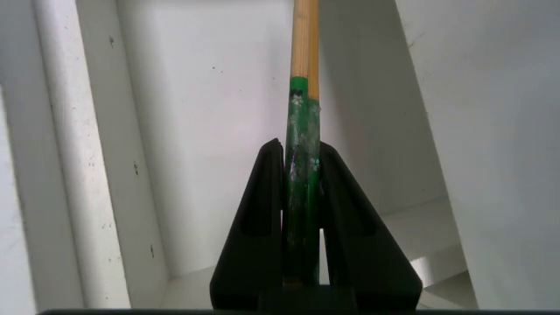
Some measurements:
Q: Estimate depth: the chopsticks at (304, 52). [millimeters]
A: 117
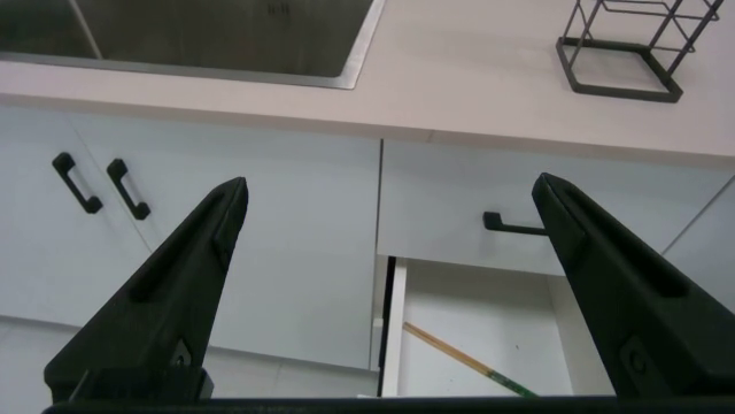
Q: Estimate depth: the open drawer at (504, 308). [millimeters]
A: 719
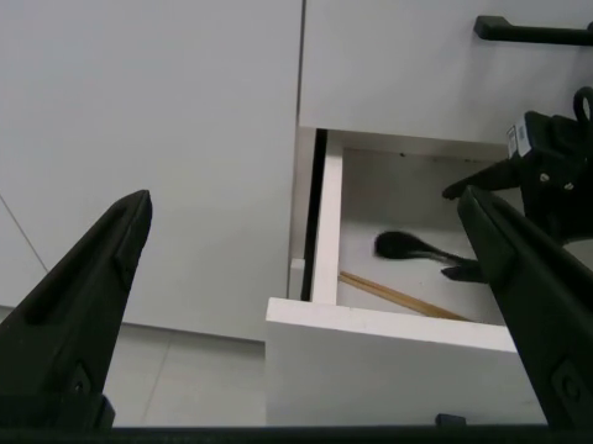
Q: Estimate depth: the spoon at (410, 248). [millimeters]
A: 522
